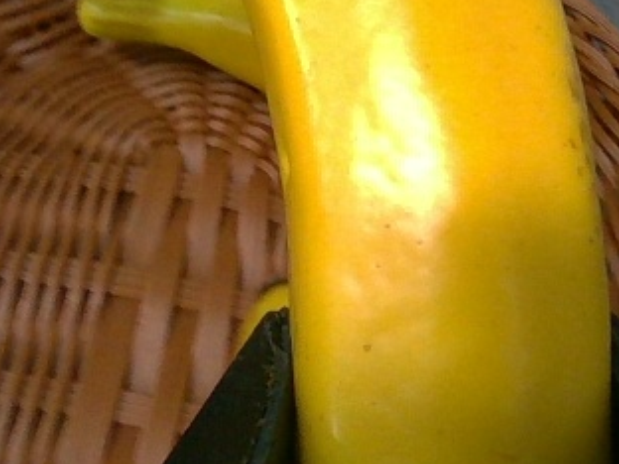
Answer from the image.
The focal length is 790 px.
- Quick one: depth of point (483, 137)? (in centimeters) Roughly is fine.
- Point (483, 137) appears at a camera distance of 7 cm.
- Report the depth value at point (564, 145). (in centimeters) Roughly is fine.
- Point (564, 145) has a depth from the camera of 8 cm.
- How far into the scene is point (296, 185), counting from the camera? (in centimeters) Roughly is fine.
- The camera is separated from point (296, 185) by 8 cm.
